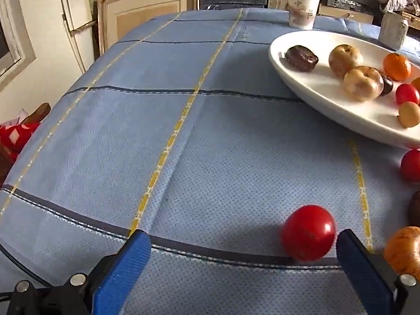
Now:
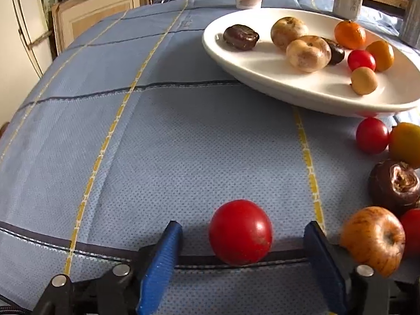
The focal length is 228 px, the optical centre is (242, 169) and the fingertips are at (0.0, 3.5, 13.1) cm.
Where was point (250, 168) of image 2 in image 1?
[313, 183]
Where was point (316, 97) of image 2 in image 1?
[370, 125]
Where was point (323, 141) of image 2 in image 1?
[373, 166]
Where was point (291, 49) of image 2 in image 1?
[350, 78]
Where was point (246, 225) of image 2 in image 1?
[318, 227]
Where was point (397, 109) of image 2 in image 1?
out of view
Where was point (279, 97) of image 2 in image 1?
[338, 120]
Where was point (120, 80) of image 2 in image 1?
[182, 81]
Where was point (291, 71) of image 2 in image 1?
[347, 97]
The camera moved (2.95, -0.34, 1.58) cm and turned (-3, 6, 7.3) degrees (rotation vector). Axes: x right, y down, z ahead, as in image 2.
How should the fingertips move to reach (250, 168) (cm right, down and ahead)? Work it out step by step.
In image 1: (313, 183)
Lens distortion: small
With the camera's turn undone = (313, 183) rotated by (3, -6, -7.3) degrees = (288, 163)
Disparity in x = 288 - 250 = 38 px
Pixels from centre = 288 - 242 = 46 px
Depth = (focal length × move right - pixels from centre × move ahead) / disparity = (228 × 2.95 - 46 × 1.58) / 38 = (672.6 - 72.68) / 38 = 599.92 / 38 = 15.8 cm
Right of the camera = (x - centre x) × depth / focal length = (250 - 242) × 15.8 / 228 = 0.6 cm
Down from the camera = (y - centre y) × depth / focal length = (168 - 169) × 15.8 / 228 = -0.1 cm
Offset = (right, down, depth) - fingertips = (0.6, -0.1, 15.8) - (0.0, 3.5, 13.1) = (0.6, -3.6, 2.7) cm
Would the fingertips close on that exact spot? no
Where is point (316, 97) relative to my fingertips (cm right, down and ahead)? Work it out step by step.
In image 1: (370, 125)
Lens distortion: too large to triangulate
Depth ≈ 14.0 cm
Right of the camera ≈ 4.9 cm
Down from the camera ≈ -4.7 cm
Offset = (right, down, depth) - fingertips = (4.9, -4.7, 14.0) - (0.0, 3.5, 13.1) = (4.9, -8.2, 0.9) cm
Would the fingertips close on that exact spot? no
